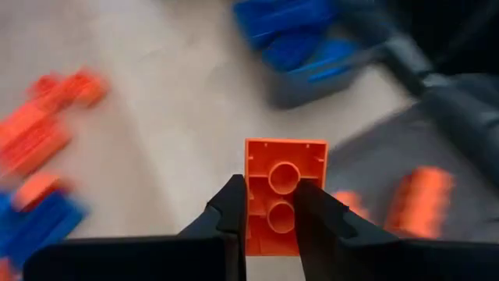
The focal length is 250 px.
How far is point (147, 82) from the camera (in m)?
0.319
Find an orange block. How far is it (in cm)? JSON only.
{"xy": [283, 161], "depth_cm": 10.1}
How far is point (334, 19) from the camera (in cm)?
31.9
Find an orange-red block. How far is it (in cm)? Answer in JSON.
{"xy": [33, 136], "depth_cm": 27.0}
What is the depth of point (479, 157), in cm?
25.7
